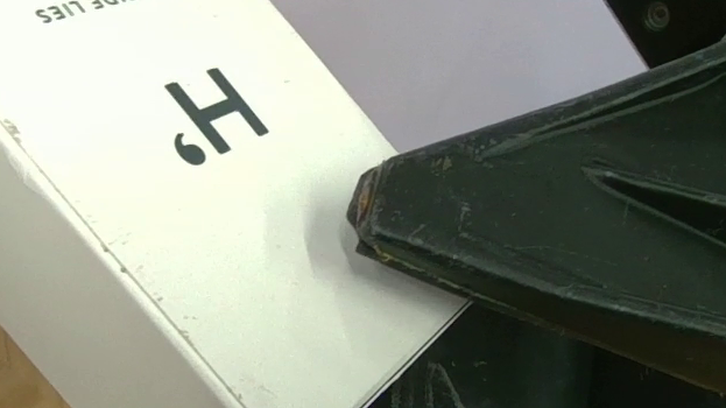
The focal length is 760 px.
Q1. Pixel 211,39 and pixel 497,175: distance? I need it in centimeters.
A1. about 4.8 centimeters

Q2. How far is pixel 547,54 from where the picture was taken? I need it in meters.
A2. about 0.567 meters

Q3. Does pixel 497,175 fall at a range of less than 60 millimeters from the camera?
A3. no

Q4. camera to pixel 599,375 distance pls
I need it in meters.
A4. about 0.166 meters

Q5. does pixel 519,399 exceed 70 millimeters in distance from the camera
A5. yes

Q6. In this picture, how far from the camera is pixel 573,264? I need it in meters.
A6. about 0.105 meters

